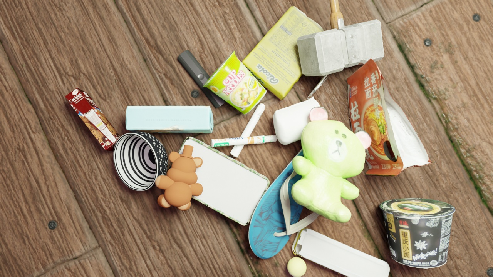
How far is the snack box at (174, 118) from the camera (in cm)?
74.8
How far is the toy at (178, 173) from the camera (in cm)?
70.4
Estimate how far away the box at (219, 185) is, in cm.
75.3
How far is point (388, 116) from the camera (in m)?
0.67
